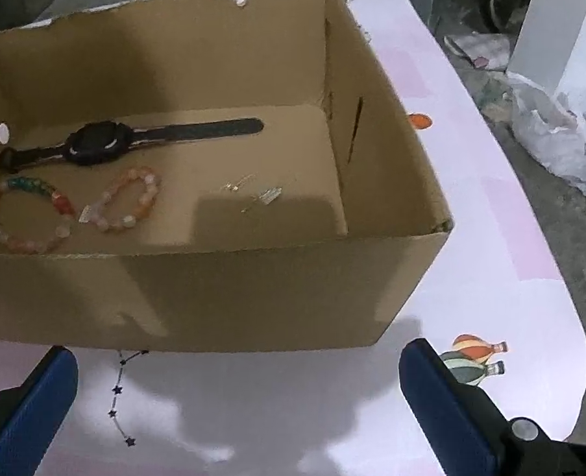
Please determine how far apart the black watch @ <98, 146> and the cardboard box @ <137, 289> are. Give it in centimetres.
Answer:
19.7 cm
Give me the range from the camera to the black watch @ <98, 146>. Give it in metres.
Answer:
0.283 m
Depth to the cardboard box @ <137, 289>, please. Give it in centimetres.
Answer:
13.8 cm
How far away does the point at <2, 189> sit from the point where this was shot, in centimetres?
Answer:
26.8 cm
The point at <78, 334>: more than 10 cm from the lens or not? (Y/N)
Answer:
Y
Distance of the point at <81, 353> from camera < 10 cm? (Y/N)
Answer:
N
